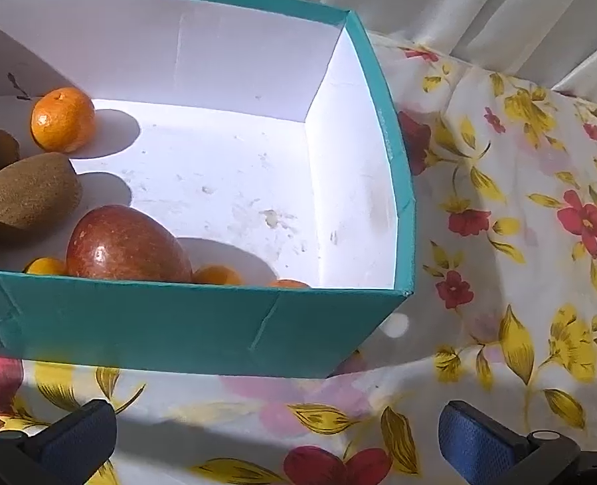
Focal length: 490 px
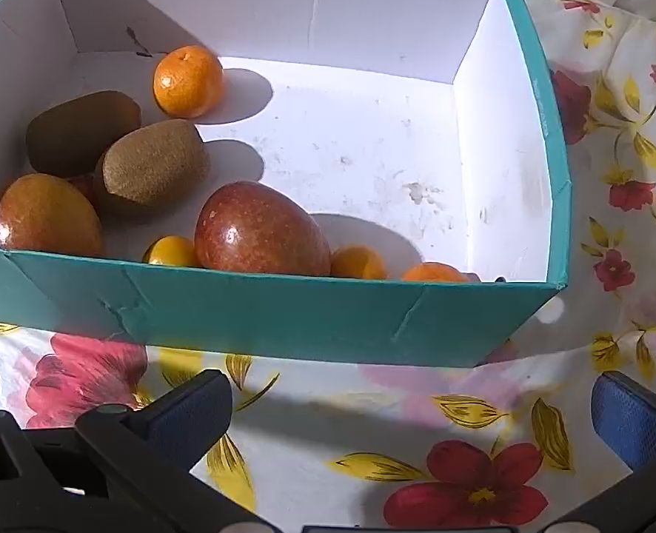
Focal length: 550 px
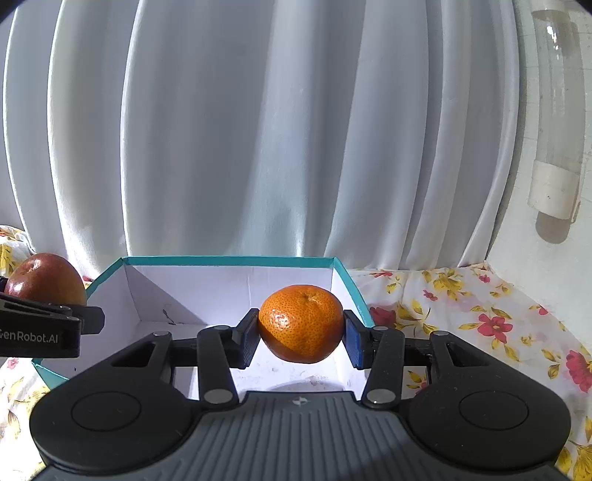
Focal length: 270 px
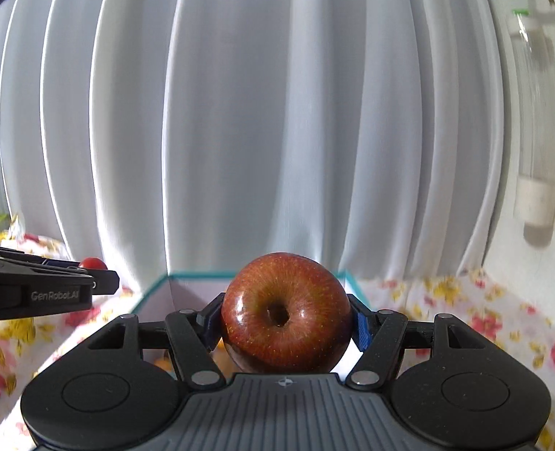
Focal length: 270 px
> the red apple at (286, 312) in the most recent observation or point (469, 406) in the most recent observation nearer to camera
Point (469, 406) in the most recent observation.
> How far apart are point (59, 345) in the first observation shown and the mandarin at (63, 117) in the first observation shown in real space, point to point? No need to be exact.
15 centimeters.
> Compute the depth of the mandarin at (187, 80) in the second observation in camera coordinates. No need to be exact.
31 centimeters.
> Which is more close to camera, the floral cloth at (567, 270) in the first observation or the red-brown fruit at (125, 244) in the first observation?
The red-brown fruit.
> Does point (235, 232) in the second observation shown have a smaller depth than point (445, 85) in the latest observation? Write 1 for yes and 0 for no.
1
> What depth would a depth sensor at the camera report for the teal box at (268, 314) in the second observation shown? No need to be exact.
21 centimeters.
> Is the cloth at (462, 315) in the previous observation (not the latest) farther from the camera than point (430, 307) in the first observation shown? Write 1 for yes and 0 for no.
1
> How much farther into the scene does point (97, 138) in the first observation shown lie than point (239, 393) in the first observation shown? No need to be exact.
6 centimeters.
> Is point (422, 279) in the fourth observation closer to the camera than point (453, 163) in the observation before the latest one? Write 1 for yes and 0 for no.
0
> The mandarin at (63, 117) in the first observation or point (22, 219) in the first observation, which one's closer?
Point (22, 219) in the first observation.
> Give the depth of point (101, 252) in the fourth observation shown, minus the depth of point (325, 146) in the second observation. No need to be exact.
20 centimeters.
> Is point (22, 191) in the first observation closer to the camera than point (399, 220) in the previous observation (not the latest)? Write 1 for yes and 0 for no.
1
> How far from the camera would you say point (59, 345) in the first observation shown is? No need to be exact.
21 centimeters.
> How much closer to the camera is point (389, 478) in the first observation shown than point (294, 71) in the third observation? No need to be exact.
8 centimeters.
